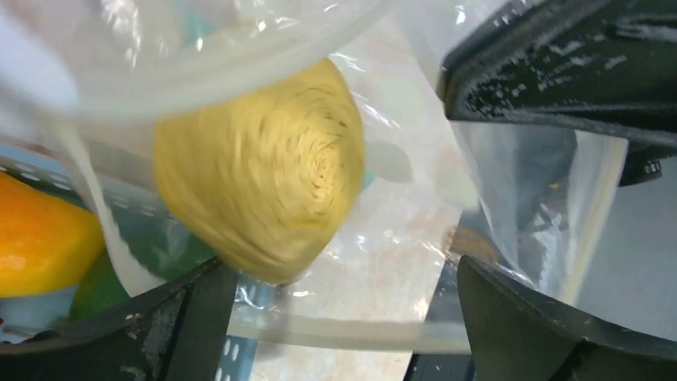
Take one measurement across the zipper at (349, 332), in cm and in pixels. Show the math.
True size ~ 2.2 cm
Edges: (348, 350), (350, 320)
Size in the image = sqrt((350 - 348)**2 + (350 - 320)**2) = 30 px
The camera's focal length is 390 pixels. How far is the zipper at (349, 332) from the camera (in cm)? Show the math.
Distance from the camera = focal length * true size / size in the image = 390 * 2.2 / 30 = 28.6 cm
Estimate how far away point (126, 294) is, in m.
0.181
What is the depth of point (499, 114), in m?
0.093
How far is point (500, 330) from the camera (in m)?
0.106
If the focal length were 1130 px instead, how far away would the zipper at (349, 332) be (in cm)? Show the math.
Distance from the camera = focal length * true size / size in the image = 1130 * 2.2 / 30 = 82.9 cm
